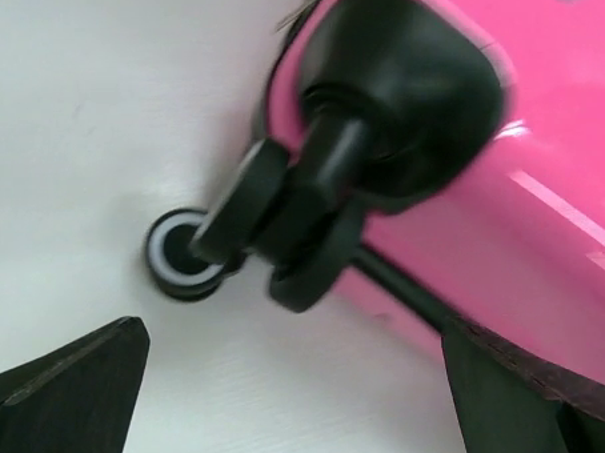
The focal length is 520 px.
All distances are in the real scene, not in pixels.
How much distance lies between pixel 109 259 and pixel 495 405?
298 mm

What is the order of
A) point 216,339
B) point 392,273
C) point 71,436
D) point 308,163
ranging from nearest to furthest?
point 71,436
point 308,163
point 392,273
point 216,339

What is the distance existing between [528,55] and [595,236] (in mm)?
71

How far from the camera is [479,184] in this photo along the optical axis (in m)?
0.192

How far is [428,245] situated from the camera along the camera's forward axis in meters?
0.247

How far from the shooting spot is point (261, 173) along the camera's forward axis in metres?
0.191

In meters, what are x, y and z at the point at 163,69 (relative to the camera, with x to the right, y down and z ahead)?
(-0.102, -0.114, 0.392)

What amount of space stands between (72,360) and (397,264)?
204 mm

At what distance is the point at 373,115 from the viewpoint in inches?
7.29

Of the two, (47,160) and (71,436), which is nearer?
(71,436)

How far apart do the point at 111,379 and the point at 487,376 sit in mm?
87

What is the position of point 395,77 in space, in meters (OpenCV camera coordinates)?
(0.032, -0.051, 0.182)

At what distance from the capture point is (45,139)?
355mm

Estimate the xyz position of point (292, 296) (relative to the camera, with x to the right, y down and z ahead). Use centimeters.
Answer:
(-0.4, 2.7, 19.8)

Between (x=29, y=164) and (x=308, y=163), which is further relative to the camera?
(x=29, y=164)

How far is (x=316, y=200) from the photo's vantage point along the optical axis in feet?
0.603

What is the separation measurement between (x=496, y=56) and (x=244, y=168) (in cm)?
9.9

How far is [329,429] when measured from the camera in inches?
14.73

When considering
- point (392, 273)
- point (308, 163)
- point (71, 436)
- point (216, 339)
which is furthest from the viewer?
point (216, 339)

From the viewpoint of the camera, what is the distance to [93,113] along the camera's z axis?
0.369m

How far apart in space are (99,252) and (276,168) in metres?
0.205

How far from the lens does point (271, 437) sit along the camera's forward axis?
0.359 m

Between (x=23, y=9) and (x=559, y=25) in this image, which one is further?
(x=23, y=9)
